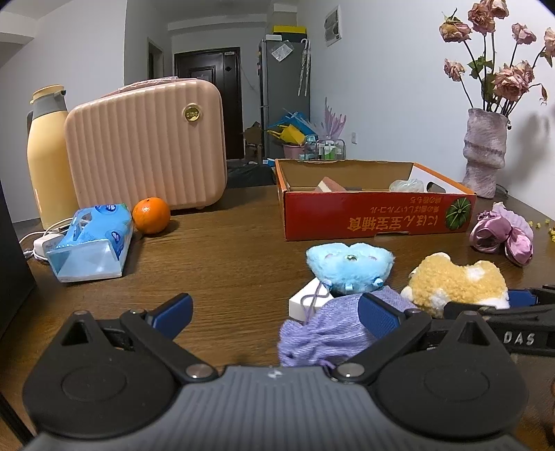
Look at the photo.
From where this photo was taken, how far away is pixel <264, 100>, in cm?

It's roughly 270.9 cm from the lens.

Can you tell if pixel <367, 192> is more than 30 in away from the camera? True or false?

False.

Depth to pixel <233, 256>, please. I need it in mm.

Maybe 327 mm.

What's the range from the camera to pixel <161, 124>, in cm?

37.4 cm, roughly.

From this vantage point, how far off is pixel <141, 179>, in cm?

Roughly 40.6 cm from the viewpoint.

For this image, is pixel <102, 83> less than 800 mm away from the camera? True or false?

False.

